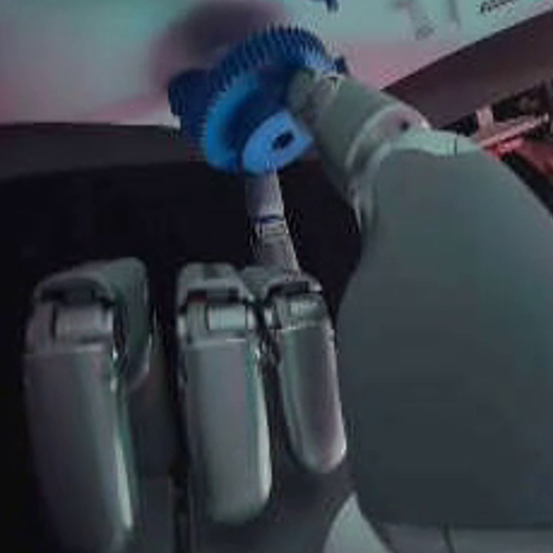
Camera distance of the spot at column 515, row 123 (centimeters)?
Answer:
107.8cm
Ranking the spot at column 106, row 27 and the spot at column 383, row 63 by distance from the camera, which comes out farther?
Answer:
The spot at column 383, row 63
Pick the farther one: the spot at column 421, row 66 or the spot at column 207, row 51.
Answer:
The spot at column 421, row 66
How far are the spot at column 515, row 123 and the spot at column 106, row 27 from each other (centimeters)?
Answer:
153.8cm
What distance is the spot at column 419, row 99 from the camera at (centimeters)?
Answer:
30.4cm
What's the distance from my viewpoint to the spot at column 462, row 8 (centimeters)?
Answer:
12.5cm
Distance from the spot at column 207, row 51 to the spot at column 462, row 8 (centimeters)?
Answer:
13.1cm
